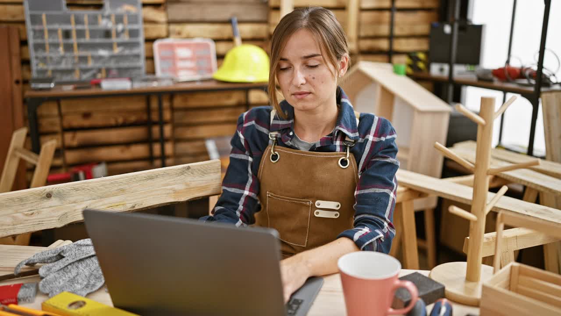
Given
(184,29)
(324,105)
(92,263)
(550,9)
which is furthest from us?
(184,29)

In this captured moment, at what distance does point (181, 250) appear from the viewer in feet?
2.53

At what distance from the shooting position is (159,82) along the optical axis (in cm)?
354

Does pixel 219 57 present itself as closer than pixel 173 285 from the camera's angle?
No

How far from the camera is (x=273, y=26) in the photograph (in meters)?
4.14

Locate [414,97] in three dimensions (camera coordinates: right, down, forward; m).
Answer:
(0.74, -0.33, 2.69)

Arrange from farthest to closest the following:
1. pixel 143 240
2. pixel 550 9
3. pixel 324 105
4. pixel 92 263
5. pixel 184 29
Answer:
1. pixel 184 29
2. pixel 550 9
3. pixel 324 105
4. pixel 92 263
5. pixel 143 240

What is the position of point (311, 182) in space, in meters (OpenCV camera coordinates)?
(0.09, 0.07, 1.49)

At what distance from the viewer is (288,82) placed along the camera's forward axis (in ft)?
4.65

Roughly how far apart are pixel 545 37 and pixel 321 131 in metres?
1.53

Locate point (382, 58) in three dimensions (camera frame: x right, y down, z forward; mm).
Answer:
(898, -871, 4289)

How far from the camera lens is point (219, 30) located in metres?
4.09

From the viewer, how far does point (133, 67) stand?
3.73m

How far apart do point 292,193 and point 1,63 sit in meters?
2.88

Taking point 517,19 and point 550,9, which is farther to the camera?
point 517,19

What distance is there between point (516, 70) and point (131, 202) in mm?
2429

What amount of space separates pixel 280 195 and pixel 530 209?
864 millimetres

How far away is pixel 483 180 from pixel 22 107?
11.4 feet

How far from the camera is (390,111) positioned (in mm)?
3012

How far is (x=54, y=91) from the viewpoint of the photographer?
3.20 metres

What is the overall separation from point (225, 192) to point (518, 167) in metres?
0.84

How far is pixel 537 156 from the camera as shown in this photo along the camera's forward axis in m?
2.78
